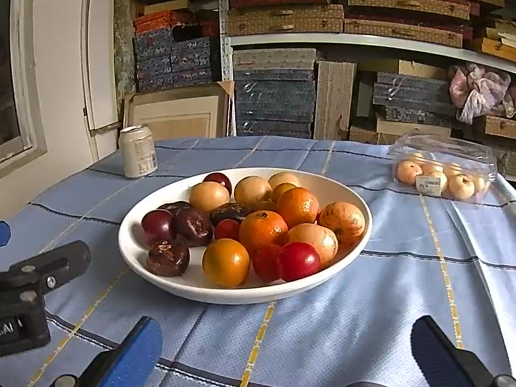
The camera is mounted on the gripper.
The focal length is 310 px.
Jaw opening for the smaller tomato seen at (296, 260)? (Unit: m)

0.030 meters

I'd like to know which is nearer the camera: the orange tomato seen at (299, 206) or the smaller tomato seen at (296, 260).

The smaller tomato

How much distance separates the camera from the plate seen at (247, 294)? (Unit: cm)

19.9 centimeters

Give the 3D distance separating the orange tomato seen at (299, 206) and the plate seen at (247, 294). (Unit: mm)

118 millimeters

